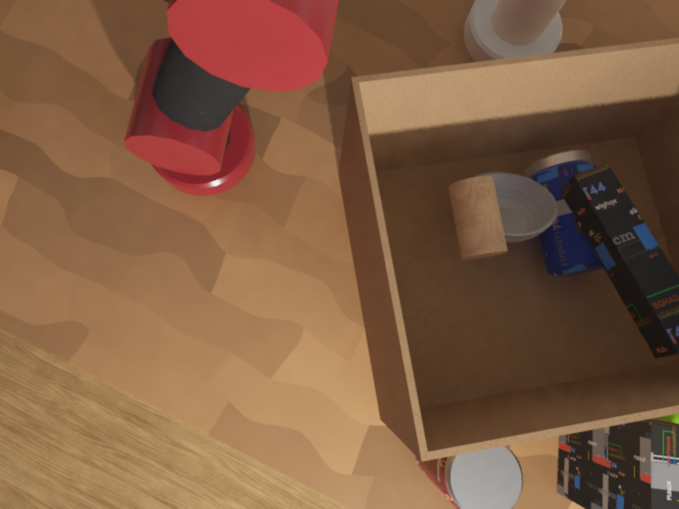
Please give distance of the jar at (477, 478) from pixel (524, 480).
17.2 cm

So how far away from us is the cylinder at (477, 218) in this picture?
47.5 cm

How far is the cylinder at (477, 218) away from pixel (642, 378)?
24.6 cm

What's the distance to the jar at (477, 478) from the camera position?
42.2 cm

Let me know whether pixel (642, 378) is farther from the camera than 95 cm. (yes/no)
no

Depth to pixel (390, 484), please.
54.6 cm

